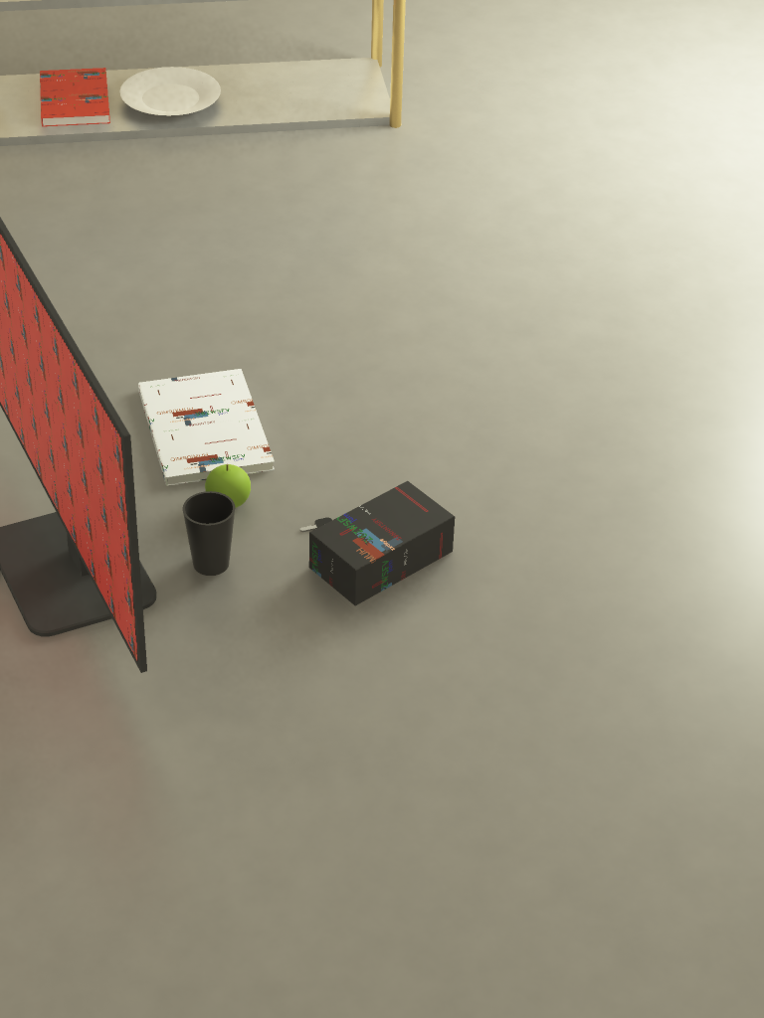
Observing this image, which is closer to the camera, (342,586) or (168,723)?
(168,723)

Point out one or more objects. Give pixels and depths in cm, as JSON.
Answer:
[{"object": "monitor", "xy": [76, 470], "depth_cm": 236.6}, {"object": "book", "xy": [204, 425], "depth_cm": 279.0}]

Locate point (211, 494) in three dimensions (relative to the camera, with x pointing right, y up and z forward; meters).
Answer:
(-0.220, 0.019, 2.556)

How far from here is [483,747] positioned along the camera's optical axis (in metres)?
2.36

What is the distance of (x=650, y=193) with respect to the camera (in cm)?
333.0

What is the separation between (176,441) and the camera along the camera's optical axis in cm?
276.1

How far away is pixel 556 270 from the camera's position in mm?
3143

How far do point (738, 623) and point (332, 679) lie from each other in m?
0.53

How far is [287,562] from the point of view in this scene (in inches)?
102.32

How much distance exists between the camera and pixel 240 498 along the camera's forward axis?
8.695ft

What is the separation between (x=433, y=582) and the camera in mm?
2577

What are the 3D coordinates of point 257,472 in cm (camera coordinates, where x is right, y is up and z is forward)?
(-17.3, 5.0, 273.8)

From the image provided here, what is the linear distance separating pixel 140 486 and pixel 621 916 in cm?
93.2

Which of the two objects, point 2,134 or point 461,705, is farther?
point 2,134

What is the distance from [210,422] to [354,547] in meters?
0.38

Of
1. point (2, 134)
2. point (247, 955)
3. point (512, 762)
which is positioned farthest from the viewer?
point (2, 134)

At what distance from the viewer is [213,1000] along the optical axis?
6.800 ft

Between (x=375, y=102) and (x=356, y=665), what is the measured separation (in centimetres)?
139.4
